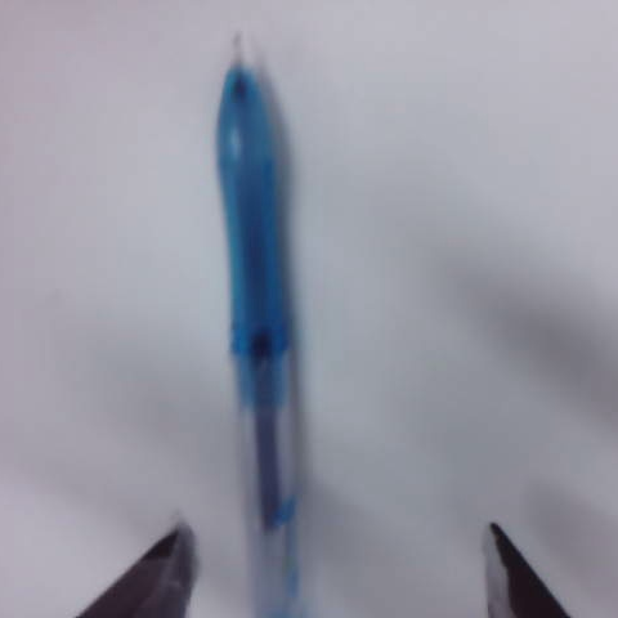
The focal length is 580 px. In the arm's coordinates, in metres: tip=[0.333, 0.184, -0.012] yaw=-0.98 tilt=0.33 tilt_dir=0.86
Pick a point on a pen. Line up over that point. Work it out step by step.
Pen: at (260, 344)
Going straight down, the gripper lands at: (366, 443)
Gap right in the picture ≈ -0.020 m
Gap up in the picture ≈ 0.023 m
Picture right, in the arm's axes = (cos(yaw), sin(yaw)) = (cos(-0.98), sin(-0.98)) = (0.557, -0.830)
Picture up, in the arm's axes = (-sin(yaw), cos(yaw)) = (0.830, 0.557)
Move = gap right × picture right + gap up × picture up = -0.020 × (0.557, -0.830) + 0.023 × (0.830, 0.557) = (0.008, 0.029) m
Target = tip + move = (0.333, 0.184) + (0.008, 0.029) = (0.341, 0.213) m
Length of the move = √(0.008² + 0.029²) = 0.030 m
Lined up to begin with (within 0.02 m)? 0.030 ≥ 0.02, so no
